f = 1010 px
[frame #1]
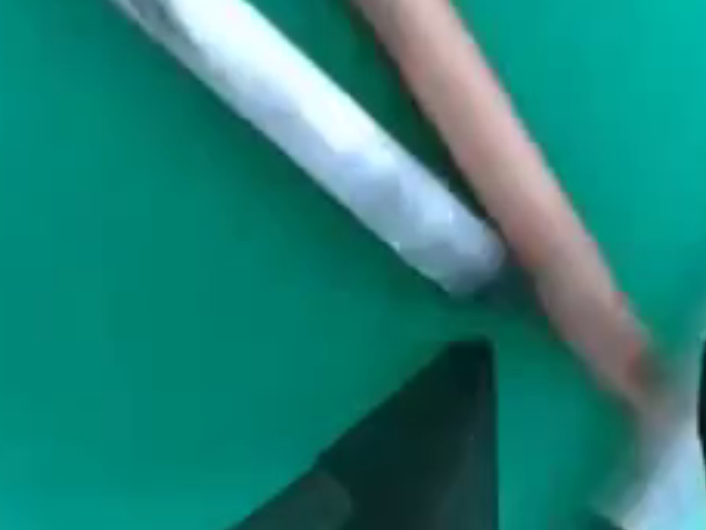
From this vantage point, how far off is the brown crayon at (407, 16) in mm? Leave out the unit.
100
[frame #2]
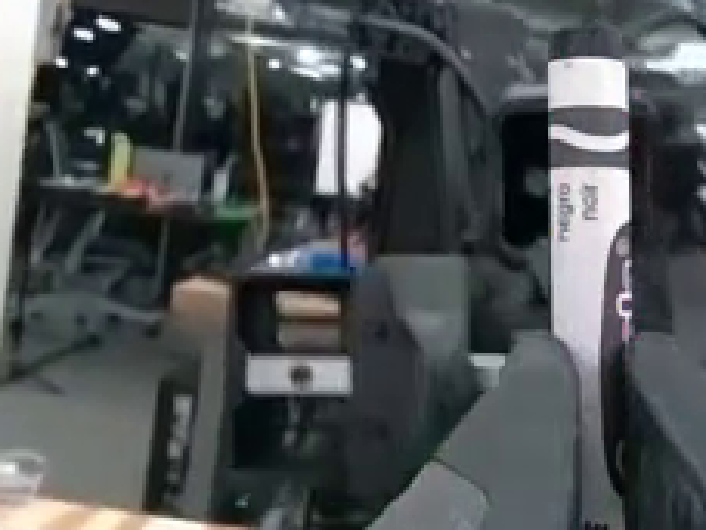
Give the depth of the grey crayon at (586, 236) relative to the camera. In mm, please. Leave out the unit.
102
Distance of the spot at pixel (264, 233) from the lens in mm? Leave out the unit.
3656
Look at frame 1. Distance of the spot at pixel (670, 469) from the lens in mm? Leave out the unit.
113
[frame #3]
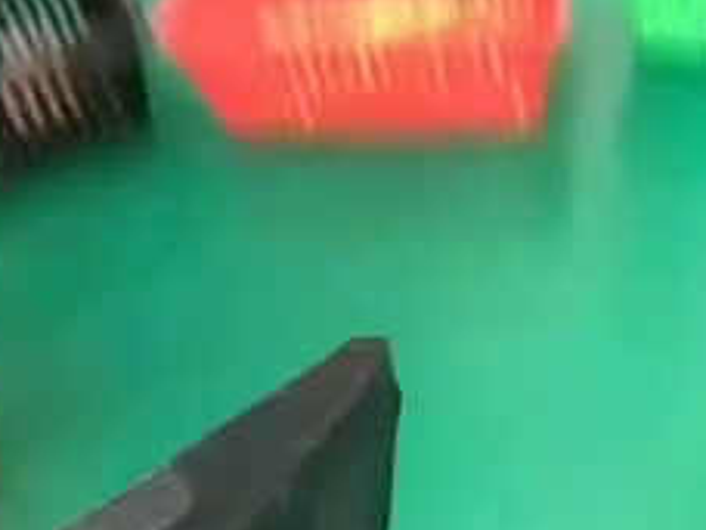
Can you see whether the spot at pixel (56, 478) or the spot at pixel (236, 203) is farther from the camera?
spot at pixel (236, 203)
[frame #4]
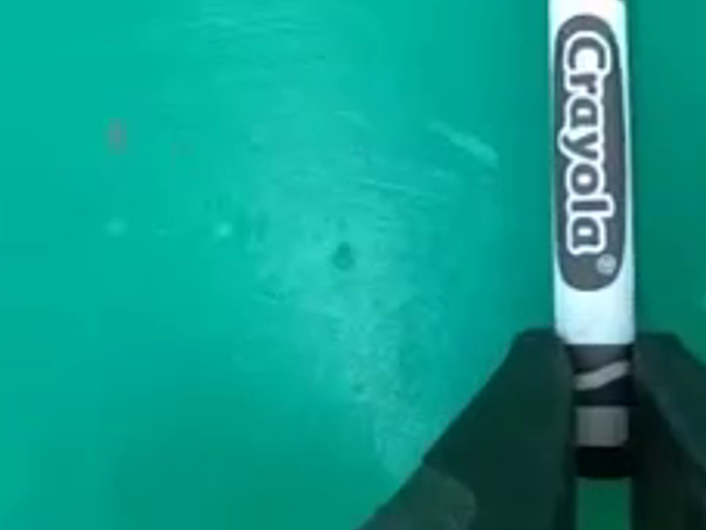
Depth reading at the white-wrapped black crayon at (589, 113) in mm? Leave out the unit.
97
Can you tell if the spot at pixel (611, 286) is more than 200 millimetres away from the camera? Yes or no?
no
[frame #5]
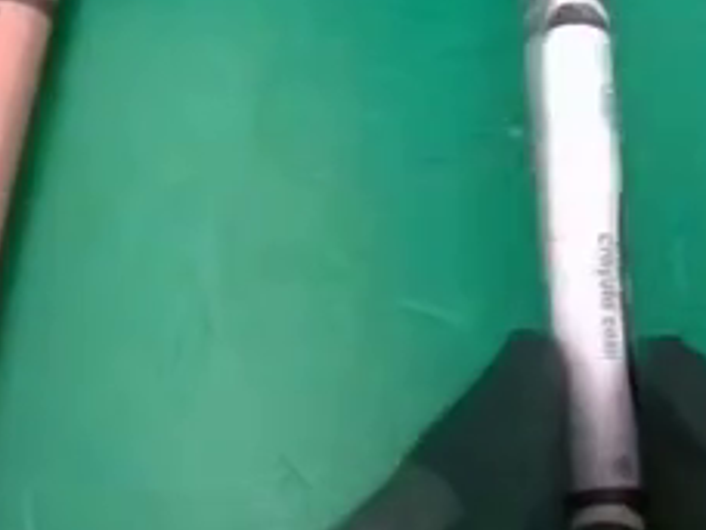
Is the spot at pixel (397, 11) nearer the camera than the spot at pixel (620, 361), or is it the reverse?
spot at pixel (620, 361)
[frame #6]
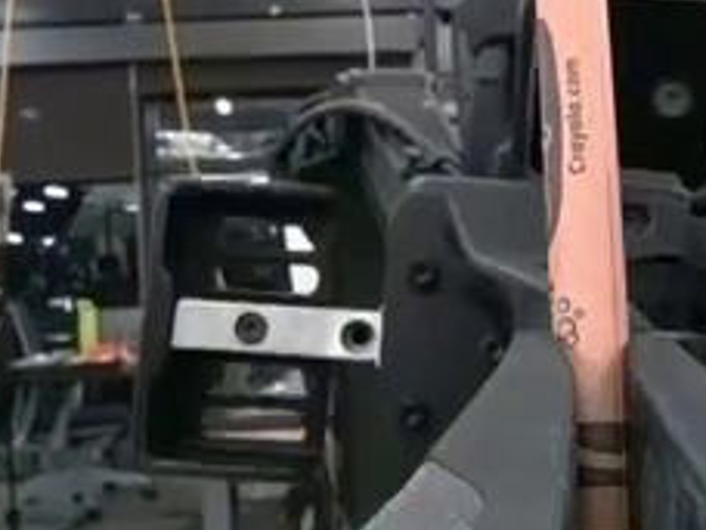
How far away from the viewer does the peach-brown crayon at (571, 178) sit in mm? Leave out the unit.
103
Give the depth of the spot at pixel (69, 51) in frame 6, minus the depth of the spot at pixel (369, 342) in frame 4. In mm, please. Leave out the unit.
3693
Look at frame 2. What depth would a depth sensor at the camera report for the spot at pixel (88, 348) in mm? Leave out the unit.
3934
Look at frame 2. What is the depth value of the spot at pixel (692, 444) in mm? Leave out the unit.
76
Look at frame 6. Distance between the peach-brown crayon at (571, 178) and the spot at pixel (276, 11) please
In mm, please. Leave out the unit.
3806
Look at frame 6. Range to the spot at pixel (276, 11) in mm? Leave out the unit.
3780
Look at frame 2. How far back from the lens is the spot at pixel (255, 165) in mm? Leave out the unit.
3744
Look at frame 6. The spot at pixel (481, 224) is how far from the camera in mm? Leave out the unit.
197
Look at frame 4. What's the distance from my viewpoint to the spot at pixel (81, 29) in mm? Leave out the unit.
120
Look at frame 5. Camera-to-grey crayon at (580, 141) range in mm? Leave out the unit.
111
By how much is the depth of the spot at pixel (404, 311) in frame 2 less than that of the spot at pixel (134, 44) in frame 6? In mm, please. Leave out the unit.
3524
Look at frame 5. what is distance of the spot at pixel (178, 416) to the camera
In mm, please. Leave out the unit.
118
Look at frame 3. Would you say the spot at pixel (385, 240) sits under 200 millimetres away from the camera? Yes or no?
no
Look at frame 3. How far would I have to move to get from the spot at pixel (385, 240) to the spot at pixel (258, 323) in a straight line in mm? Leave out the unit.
54
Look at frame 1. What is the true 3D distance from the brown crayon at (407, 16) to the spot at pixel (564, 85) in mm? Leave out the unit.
19
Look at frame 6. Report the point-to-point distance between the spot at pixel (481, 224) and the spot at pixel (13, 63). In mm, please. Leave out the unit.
3885
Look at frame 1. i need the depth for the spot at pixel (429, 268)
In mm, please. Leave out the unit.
105
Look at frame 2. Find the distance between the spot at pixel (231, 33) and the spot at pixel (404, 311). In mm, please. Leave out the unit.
3601
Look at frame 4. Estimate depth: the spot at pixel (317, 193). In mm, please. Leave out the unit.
113
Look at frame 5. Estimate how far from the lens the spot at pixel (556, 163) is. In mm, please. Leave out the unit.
111
